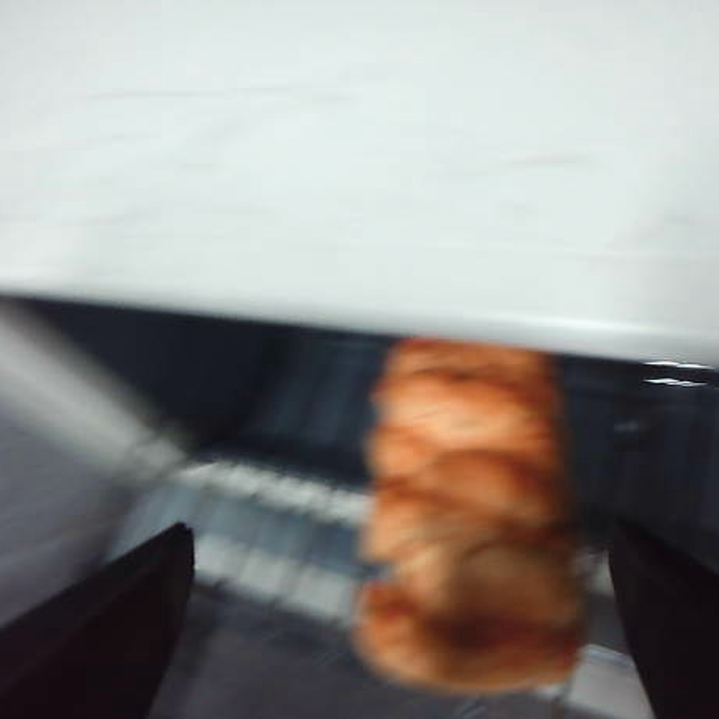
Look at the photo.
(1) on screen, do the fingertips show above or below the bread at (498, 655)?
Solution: Above.
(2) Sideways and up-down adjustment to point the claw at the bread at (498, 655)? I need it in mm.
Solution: 20 mm to the right, 39 mm down.
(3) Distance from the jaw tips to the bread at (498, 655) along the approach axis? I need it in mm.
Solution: Roughly 15 mm.
